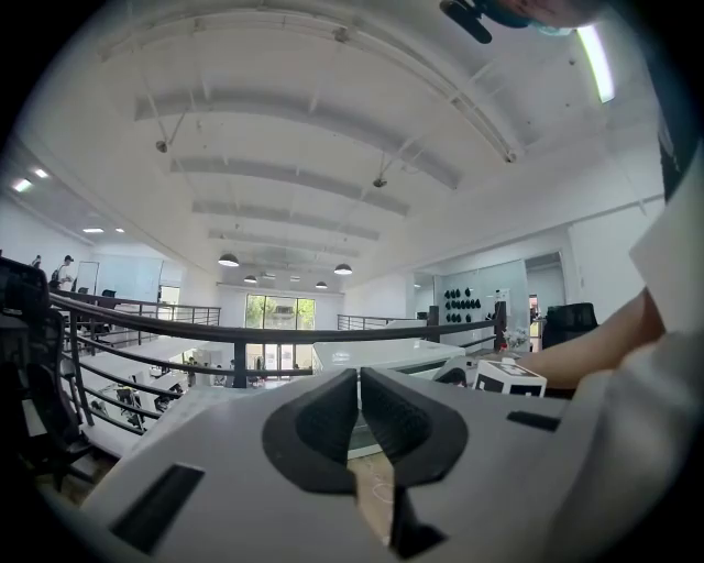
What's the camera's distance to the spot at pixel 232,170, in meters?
2.397
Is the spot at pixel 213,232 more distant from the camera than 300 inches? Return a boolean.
False
